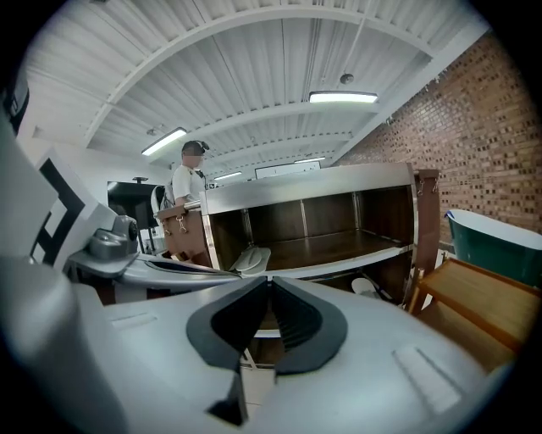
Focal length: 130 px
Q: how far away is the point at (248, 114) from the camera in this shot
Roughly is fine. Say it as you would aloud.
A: two hundred five centimetres
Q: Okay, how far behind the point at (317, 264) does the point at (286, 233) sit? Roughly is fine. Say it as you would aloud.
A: thirty-eight centimetres
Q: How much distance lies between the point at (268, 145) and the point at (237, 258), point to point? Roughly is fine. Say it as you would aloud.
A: three hundred seventy-three centimetres
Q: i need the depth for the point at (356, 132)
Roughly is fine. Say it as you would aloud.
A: two hundred eighty-five centimetres
